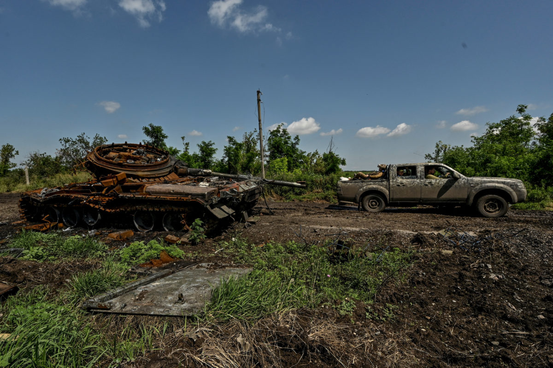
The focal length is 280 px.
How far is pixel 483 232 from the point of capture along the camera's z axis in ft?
19.1

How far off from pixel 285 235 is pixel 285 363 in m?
4.27

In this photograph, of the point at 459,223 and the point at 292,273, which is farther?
the point at 459,223

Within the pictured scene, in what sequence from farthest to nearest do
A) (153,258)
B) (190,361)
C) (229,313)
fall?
(153,258)
(229,313)
(190,361)

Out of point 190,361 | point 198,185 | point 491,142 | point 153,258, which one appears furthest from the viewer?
point 491,142

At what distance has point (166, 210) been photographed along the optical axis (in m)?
7.12

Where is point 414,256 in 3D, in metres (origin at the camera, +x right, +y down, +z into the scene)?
(2.42, 1.27, 4.89)

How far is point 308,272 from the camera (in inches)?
166

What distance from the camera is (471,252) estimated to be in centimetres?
490

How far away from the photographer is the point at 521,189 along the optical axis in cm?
810

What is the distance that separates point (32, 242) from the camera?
6168 mm

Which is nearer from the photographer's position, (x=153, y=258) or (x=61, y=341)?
(x=61, y=341)

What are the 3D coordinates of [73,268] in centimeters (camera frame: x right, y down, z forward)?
(-332, 138, 454)

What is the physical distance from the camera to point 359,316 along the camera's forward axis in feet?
10.3

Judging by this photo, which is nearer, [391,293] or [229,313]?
[229,313]

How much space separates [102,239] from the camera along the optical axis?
23.5 feet

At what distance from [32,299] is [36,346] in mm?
1487

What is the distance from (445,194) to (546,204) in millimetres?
4728

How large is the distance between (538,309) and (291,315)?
9.33ft

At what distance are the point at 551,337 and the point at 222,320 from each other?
10.4ft

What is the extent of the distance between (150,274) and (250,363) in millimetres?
2640

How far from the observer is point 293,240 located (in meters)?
6.20

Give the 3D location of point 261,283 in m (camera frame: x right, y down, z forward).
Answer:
(-0.18, 1.24, 3.44)
